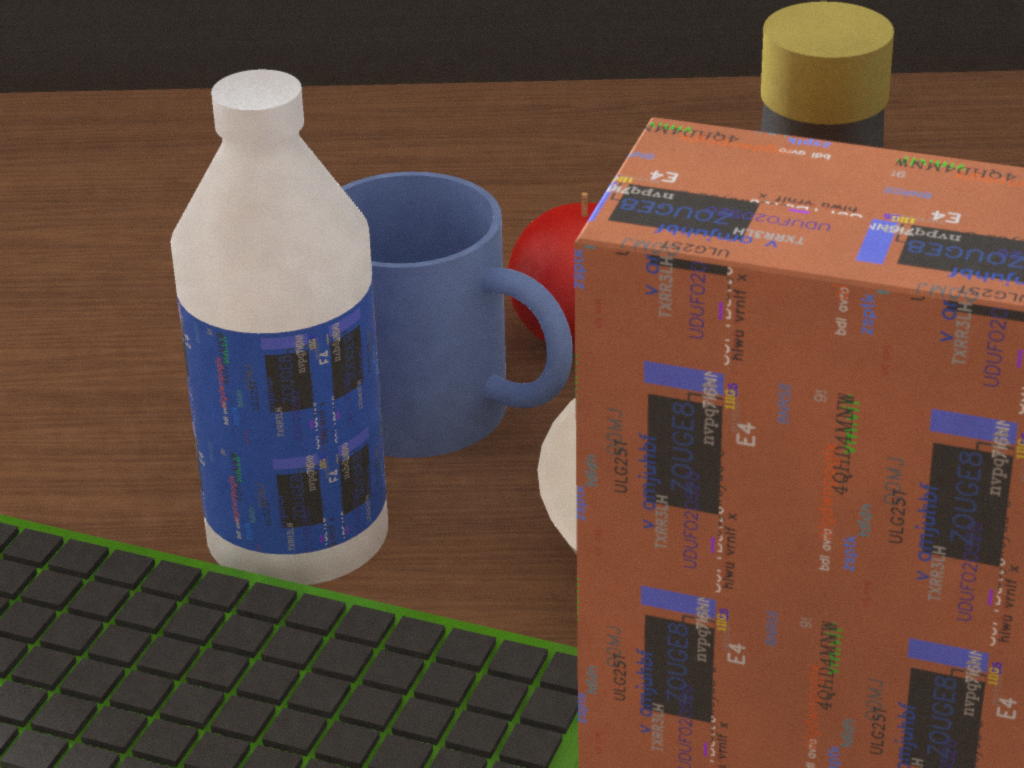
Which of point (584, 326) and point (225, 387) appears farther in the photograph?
point (225, 387)

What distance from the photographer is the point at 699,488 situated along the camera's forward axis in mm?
481

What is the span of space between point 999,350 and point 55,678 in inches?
17.08

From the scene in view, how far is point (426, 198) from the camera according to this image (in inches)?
36.37

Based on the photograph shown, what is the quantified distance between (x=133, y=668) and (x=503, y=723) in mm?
132

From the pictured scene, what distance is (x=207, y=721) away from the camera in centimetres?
76.2

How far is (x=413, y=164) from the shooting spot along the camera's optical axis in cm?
111.0

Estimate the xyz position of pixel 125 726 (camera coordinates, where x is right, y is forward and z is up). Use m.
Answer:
(-0.128, 0.758, -0.113)

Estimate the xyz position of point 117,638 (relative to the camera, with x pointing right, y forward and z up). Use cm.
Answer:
(-13.7, 79.5, -8.8)

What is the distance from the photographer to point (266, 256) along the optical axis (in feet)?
2.527

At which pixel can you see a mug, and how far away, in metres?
(447, 313), 0.875 metres

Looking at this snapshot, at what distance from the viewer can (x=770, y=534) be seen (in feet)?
1.578

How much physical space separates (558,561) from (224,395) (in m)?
0.143

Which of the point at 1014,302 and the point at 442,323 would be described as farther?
the point at 442,323

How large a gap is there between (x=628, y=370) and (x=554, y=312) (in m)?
0.401

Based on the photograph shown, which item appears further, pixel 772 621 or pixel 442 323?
pixel 442 323

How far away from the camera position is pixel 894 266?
446mm

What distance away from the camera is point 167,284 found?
1.022 m
